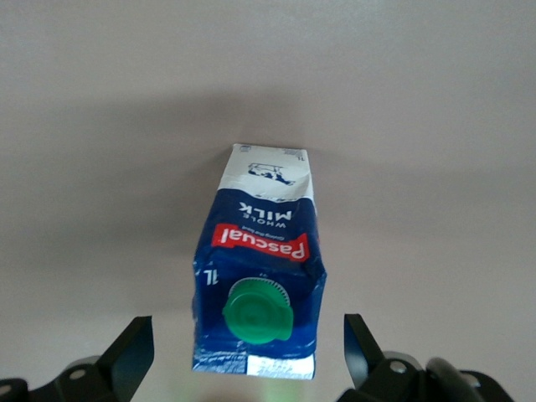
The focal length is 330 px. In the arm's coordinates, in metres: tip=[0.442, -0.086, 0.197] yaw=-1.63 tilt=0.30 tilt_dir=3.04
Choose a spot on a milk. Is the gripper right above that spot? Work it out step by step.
Milk: pixel (260, 250)
Going straight down, the gripper lands at: (248, 320)
Gap right in the image ≈ 0.006 m
Gap up in the image ≈ 0.023 m
Image right, in the arm's axes = (cos(yaw), sin(yaw)) = (cos(-1.63), sin(-1.63)) = (-0.059, -0.998)
Image up, in the arm's axes = (-sin(yaw), cos(yaw)) = (0.998, -0.059)
Move = gap right × image right + gap up × image up = 0.006 × (-0.059, -0.998) + 0.023 × (0.998, -0.059) = (0.023, -0.007) m
Goal = tip + move = (0.442, -0.086) + (0.023, -0.007) = (0.465, -0.093) m
Distance to move = √(0.023² + (-0.007)²) = 0.024 m
Lined up (within 0.02 m)? 0.024 ≥ 0.02, so no
